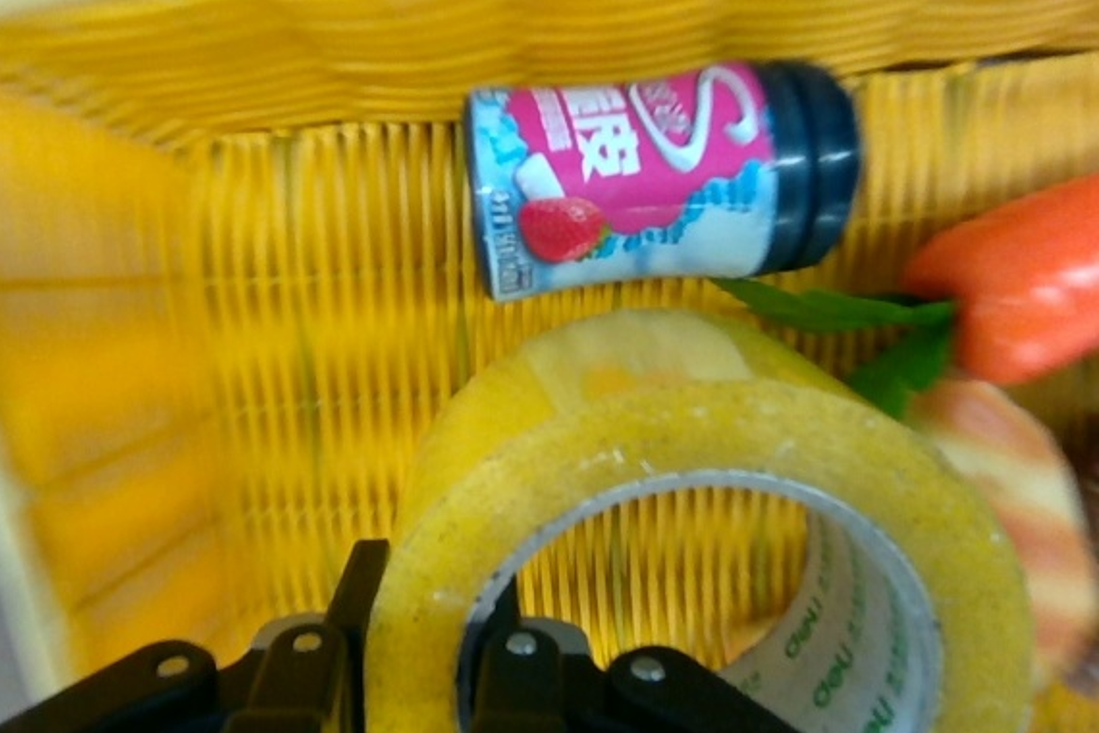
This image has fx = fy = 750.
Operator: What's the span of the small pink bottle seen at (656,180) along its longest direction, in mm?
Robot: about 79 millimeters
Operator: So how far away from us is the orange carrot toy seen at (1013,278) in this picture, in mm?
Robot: about 169 millimeters
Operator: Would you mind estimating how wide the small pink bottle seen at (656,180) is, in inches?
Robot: about 1.7 inches
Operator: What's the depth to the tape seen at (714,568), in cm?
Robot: about 22.9 centimeters
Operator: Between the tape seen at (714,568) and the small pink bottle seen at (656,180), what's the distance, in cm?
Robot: about 13.6 centimeters
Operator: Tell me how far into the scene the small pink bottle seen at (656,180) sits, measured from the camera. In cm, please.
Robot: about 15.1 centimeters
